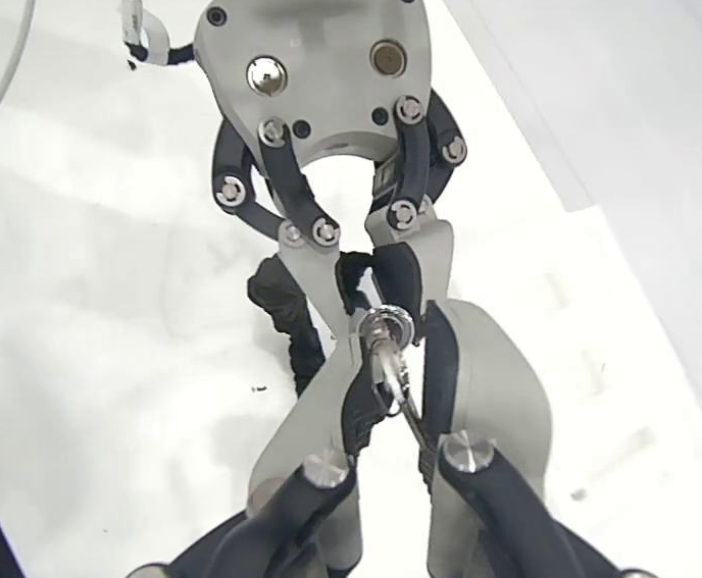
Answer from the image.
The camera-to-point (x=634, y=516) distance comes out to 41.6 cm.
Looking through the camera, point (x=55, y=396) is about 39.4 cm away.
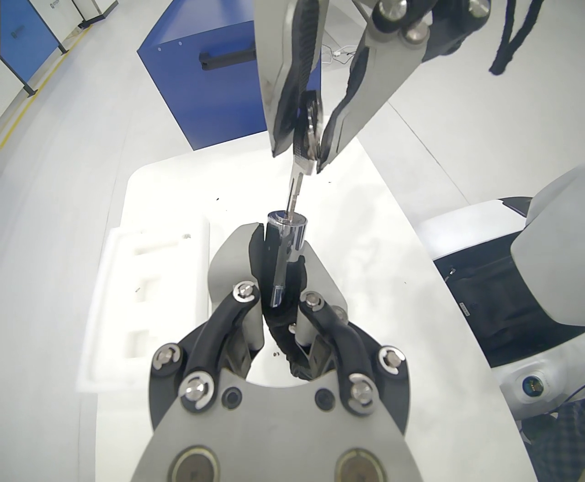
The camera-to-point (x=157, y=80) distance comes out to 50.3 cm.
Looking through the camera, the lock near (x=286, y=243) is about 10.7 cm away.
